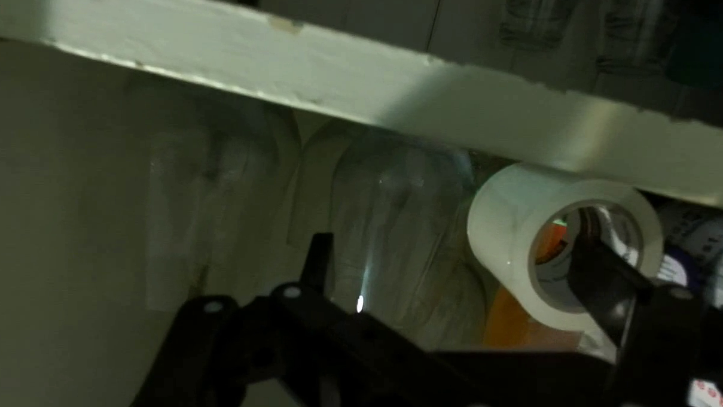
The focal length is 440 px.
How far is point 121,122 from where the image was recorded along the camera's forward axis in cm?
19.9

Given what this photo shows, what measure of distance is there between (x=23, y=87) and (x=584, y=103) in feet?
0.547

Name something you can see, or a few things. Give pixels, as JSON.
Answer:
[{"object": "tissue roll", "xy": [513, 230]}, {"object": "orange package", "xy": [505, 320]}]

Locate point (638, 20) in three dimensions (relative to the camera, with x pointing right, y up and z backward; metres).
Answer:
(0.232, 0.154, -0.364)

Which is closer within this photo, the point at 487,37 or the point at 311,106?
the point at 311,106

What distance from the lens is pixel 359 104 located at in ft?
0.381

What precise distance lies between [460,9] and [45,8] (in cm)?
34.1

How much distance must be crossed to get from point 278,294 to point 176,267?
12.7cm

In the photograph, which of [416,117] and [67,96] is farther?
[67,96]

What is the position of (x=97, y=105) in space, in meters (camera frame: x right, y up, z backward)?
(-0.107, 0.040, -0.180)

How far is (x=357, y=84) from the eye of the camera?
0.114 meters

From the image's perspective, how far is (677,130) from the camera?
12.0cm

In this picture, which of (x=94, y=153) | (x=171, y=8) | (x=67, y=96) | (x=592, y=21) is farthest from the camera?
(x=592, y=21)

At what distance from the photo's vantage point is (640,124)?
0.119 meters

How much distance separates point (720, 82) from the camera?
39.6 cm

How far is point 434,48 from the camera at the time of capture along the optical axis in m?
0.390

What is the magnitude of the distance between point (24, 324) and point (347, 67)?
0.160m

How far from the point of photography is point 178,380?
85 mm
